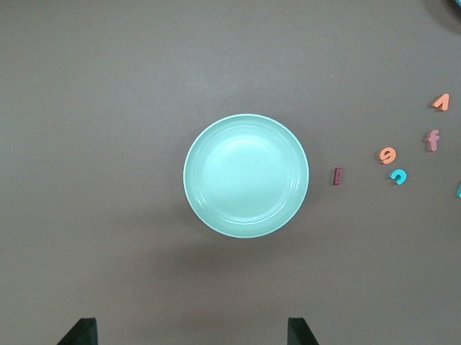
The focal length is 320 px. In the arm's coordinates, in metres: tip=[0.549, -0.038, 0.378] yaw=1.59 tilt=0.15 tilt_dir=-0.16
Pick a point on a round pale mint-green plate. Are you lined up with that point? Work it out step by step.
Round pale mint-green plate: pixel (245, 168)
Going straight down, the gripper lands at: (213, 188)
Gap right in the image: about 0.053 m
Gap up in the image: about 0.032 m
Image right, in the arm's axes = (cos(yaw), sin(yaw)) = (cos(1.59), sin(1.59)) = (-0.019, 1.000)
Image up, in the arm's axes = (-sin(yaw), cos(yaw)) = (-1.000, -0.019)
Move = gap right * image right + gap up * image up = 0.053 * (-0.019, 1.000) + 0.032 * (-1.000, -0.019) = (-0.033, 0.052) m
New position = tip + move = (0.549, -0.038) + (-0.033, 0.052) = (0.516, 0.014) m
Distance to move = sqrt((-0.033)^2 + 0.052^2) = 0.062 m
Lined up (within 0.02 m)? 0.062 >= 0.02, so no
